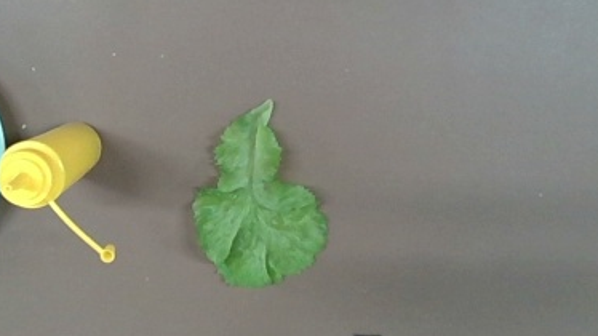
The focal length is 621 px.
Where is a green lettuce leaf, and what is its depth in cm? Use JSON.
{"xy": [258, 211], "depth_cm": 56.0}
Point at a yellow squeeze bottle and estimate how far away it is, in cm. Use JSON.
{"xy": [55, 168], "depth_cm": 42.5}
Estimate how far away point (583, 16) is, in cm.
54.4
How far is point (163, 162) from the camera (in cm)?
56.7
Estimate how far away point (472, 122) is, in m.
0.557
